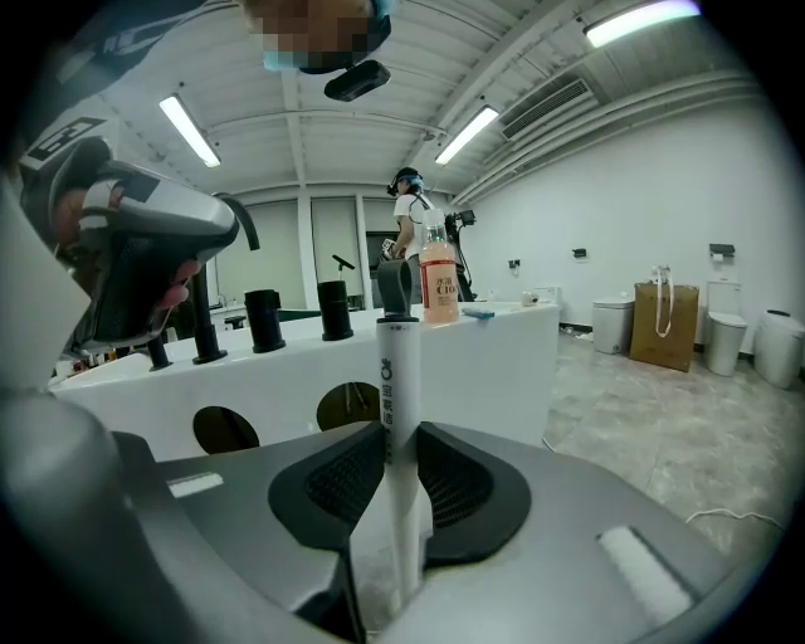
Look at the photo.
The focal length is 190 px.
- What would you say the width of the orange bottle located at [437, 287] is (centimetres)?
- approx. 5.6 cm
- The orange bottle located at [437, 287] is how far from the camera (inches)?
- approx. 11.1 in
